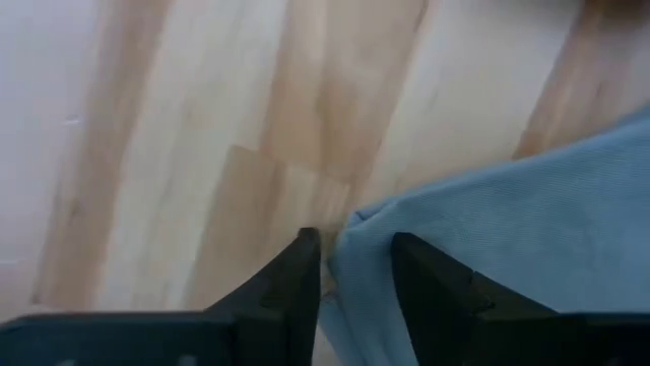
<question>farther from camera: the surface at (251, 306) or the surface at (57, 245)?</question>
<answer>The surface at (57, 245).</answer>
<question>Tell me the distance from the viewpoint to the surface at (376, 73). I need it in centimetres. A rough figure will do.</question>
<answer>10 cm.</answer>
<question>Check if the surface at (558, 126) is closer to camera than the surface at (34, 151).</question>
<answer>No.</answer>
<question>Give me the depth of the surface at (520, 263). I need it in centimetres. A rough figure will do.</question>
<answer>10 cm.</answer>
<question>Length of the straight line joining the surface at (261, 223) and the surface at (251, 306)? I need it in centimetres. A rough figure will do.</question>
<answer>5 cm.</answer>
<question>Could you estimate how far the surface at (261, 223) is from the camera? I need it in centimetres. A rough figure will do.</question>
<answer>10 cm.</answer>
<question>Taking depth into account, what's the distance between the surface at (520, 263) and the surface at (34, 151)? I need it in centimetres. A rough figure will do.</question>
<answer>14 cm.</answer>
